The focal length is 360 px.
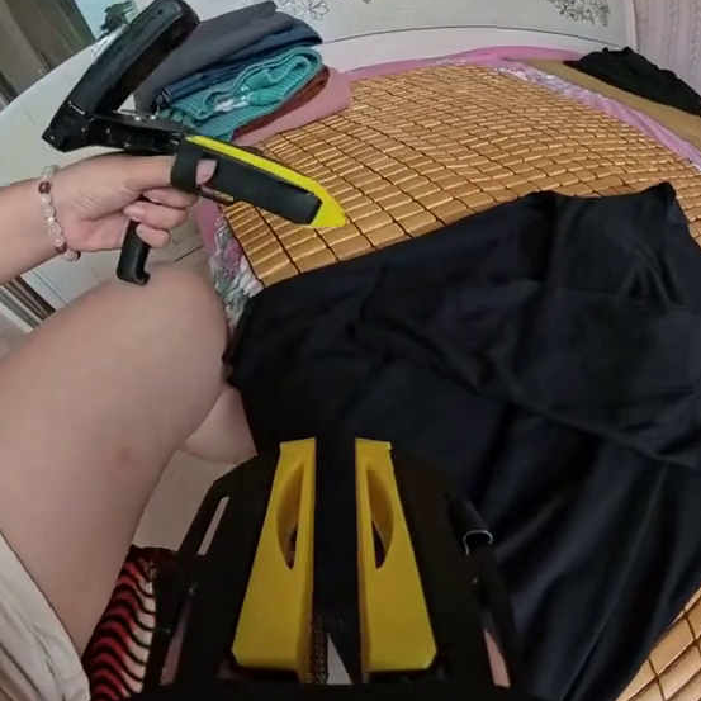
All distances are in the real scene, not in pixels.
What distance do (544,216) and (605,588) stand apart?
0.355m

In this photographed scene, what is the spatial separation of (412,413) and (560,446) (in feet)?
0.355

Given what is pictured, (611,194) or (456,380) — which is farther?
(611,194)

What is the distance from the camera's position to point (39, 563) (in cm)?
14.8

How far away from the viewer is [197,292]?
332 millimetres

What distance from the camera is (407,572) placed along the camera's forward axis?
6.4cm

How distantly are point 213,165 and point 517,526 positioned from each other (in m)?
0.301

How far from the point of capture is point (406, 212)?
1.317 ft

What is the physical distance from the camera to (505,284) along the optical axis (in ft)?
0.998

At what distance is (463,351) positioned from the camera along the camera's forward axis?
270mm

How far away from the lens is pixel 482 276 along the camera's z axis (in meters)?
0.314

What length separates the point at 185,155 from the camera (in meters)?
0.206

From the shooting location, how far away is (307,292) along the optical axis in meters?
0.336

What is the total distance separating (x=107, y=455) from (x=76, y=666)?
0.541 ft

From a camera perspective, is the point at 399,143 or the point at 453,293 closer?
the point at 453,293

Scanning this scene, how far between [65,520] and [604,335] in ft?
1.419

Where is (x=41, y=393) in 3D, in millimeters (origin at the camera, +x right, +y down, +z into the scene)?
(-219, 16, 196)

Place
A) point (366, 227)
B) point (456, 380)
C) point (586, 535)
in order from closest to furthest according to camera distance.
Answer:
point (586, 535), point (456, 380), point (366, 227)

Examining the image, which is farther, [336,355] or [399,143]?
[399,143]

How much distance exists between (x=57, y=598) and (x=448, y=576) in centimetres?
26.2

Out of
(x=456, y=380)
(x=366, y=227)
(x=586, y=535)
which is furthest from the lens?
(x=366, y=227)

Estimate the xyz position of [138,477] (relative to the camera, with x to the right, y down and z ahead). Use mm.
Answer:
(-175, 95, 248)

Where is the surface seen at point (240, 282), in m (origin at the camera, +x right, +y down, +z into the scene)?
(-0.121, -0.080, 0.391)
